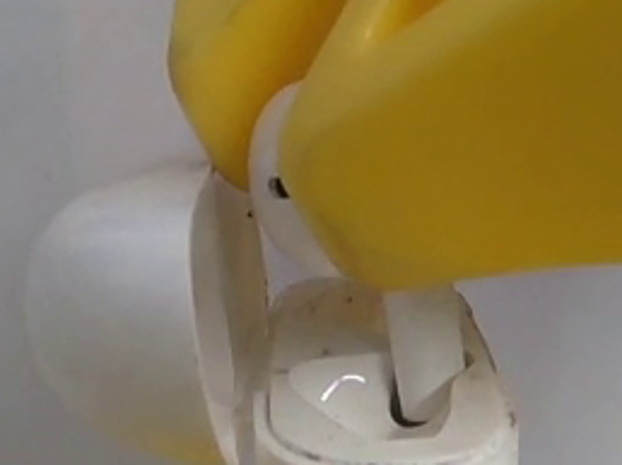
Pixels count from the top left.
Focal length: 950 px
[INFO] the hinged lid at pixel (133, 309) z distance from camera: 0.07 m.
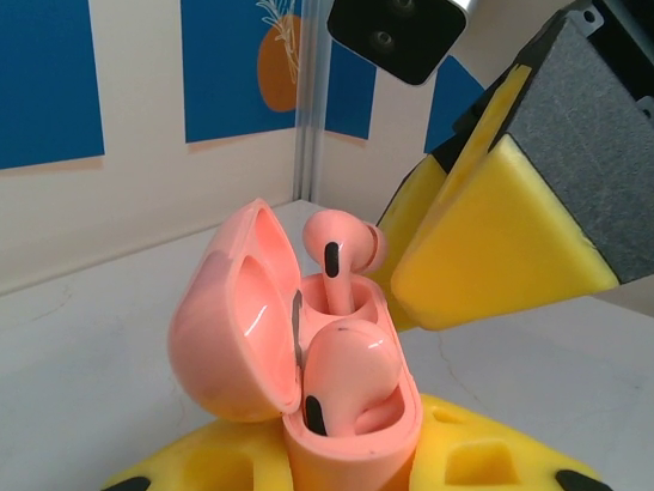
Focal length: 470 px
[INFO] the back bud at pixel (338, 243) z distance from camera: 0.10 m.
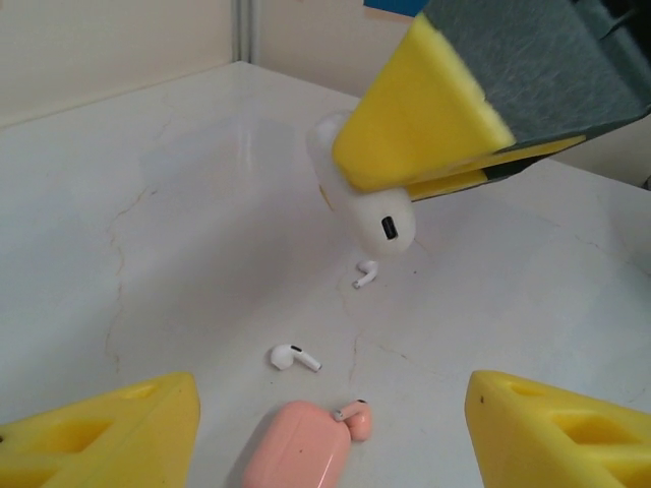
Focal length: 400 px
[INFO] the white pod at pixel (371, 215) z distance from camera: 0.11 m.
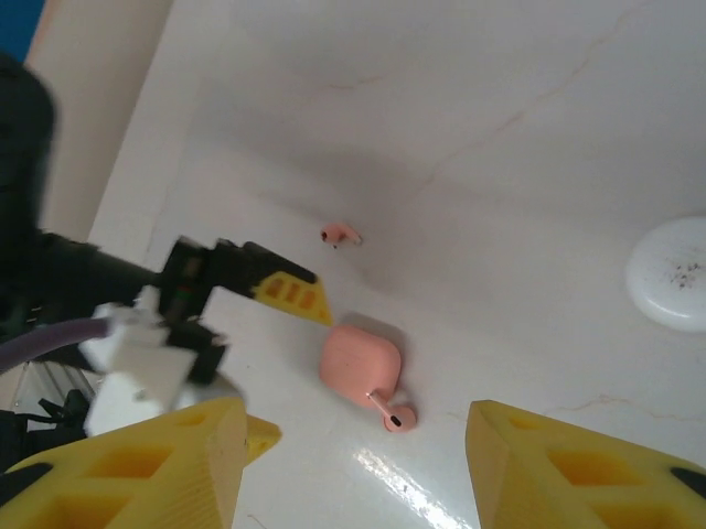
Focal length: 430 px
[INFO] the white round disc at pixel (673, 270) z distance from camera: 0.18 m.
